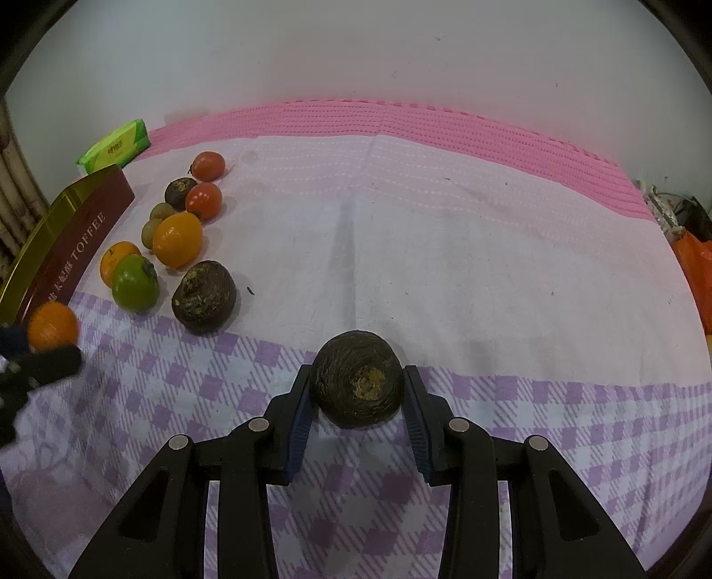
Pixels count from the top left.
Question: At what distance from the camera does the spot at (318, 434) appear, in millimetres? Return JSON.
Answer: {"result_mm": 110}

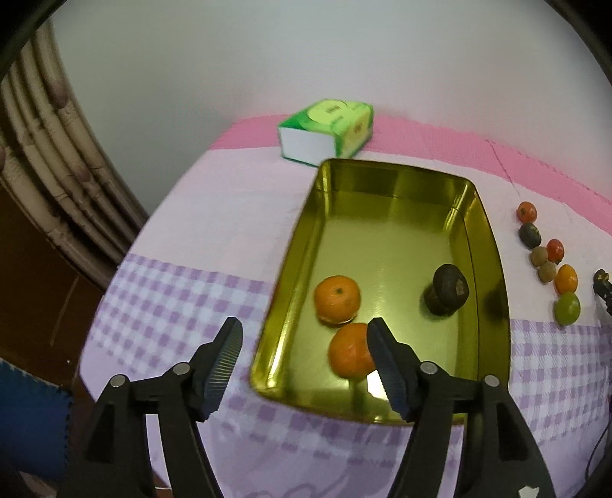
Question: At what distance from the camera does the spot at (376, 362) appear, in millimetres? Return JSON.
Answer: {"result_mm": 95}

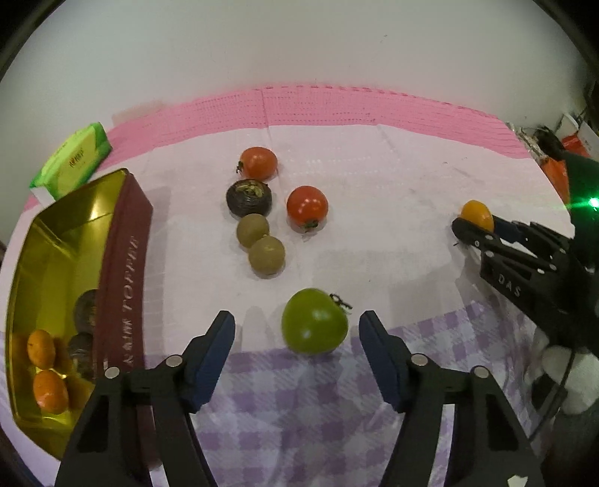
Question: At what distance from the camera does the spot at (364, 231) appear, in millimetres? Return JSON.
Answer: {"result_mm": 178}

